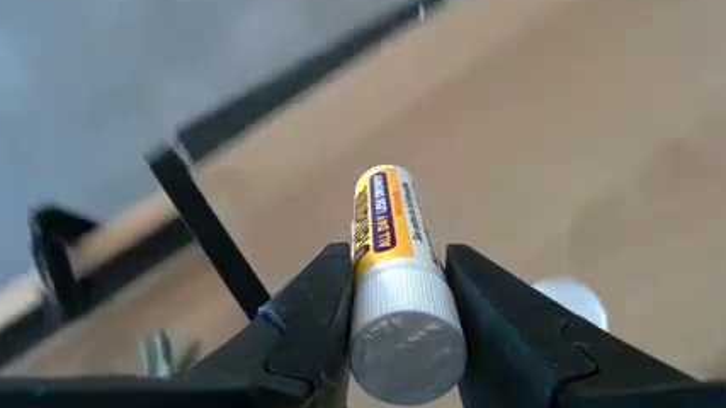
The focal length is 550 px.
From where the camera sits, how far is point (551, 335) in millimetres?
70

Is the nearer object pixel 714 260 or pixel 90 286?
pixel 714 260

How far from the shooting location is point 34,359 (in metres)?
0.35

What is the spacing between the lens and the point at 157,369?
11.11 inches

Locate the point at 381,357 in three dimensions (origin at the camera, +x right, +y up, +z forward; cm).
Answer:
(0.3, -2.3, 8.5)

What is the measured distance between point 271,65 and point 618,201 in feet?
3.39

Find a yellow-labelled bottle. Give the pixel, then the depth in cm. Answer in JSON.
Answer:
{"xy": [397, 293], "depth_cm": 8.7}

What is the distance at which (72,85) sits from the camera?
1163 millimetres

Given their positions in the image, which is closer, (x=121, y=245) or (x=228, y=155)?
(x=228, y=155)

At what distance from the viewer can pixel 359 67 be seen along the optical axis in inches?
10.08

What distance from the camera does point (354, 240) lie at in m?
0.12

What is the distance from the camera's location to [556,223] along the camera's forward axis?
0.24 m

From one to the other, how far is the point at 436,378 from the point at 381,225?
3.4 centimetres

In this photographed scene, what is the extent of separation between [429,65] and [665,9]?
0.397ft

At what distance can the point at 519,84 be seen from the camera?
253 millimetres

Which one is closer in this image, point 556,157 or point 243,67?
point 556,157

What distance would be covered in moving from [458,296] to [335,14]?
1.21 metres

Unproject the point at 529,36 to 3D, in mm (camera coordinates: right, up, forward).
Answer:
(80, 80, 260)
